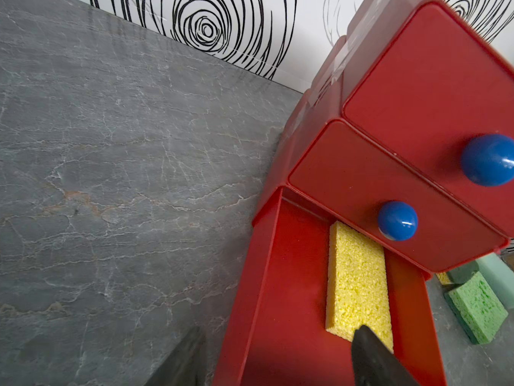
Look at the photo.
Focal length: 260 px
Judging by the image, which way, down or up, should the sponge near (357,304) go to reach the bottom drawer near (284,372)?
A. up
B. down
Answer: B
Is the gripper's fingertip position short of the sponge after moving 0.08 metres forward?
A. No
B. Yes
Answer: B
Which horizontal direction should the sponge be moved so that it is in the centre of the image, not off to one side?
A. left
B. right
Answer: A
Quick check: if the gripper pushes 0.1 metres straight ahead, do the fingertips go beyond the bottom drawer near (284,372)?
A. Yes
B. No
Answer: A
